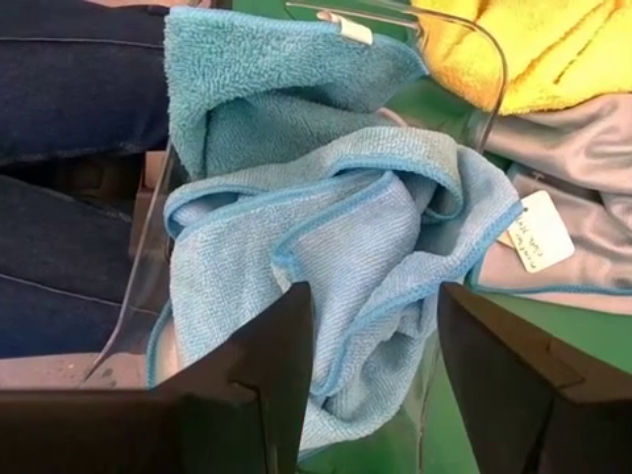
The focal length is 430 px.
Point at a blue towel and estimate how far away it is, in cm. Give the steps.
Location: (345, 204)
Edges: (340, 440), (344, 39)
Apparent size = sqrt((344 - 340)^2 + (440 - 39)^2) = 401 px
True size: about 19.4 cm
Distance = focal length * true size / apparent size = 430 * 19.4 / 401 = 20.8 cm
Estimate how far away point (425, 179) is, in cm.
20.0
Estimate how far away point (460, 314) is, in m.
0.090
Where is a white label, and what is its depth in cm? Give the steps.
Location: (536, 235)
Edges: (509, 246), (561, 220)
Apparent size = sqrt((561 - 509)^2 + (246 - 220)^2) = 58 px
True size: about 3.9 cm
Distance = focal length * true size / apparent size = 430 * 3.9 / 58 = 28.9 cm
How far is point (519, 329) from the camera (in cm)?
7.7
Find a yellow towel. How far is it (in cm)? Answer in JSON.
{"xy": [589, 48], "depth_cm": 27.8}
